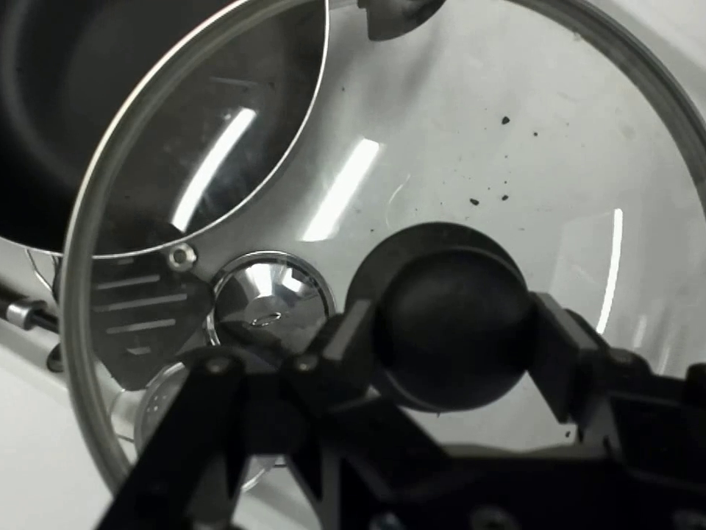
the lid @ (537, 185) depth (from camera): 41.3 centimetres
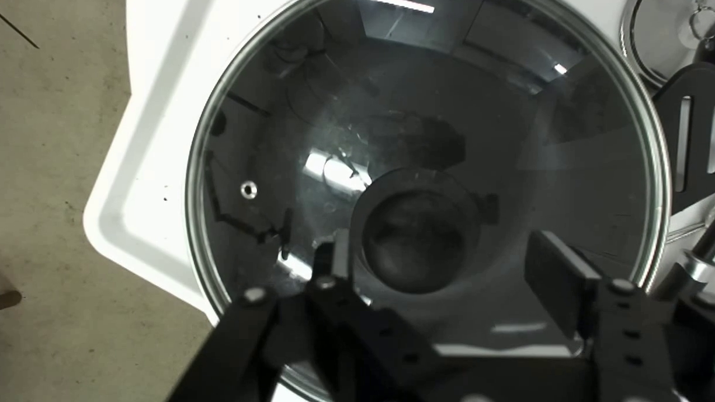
point (200, 69) depth (from camera): 33.7 centimetres
